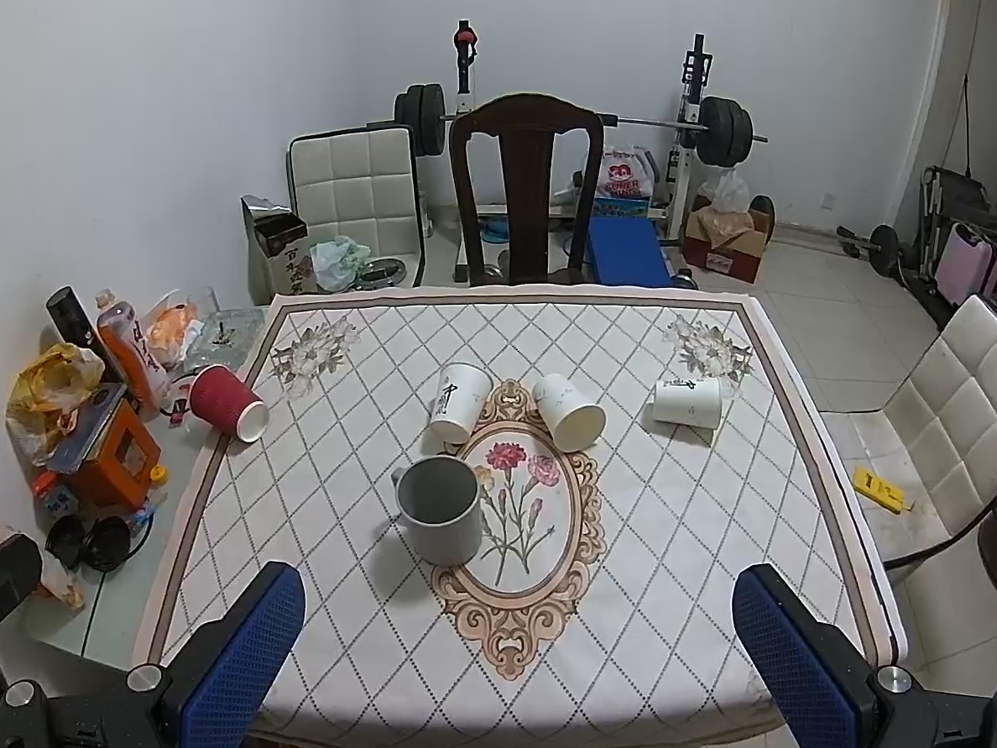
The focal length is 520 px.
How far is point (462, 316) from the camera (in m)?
0.843
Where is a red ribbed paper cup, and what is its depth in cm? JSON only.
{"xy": [220, 400], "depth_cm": 62.8}
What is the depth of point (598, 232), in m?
1.970
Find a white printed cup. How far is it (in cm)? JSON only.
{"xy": [574, 419], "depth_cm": 61.9}
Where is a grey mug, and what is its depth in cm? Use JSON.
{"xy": [439, 487], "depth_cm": 52.6}
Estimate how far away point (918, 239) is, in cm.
230.1
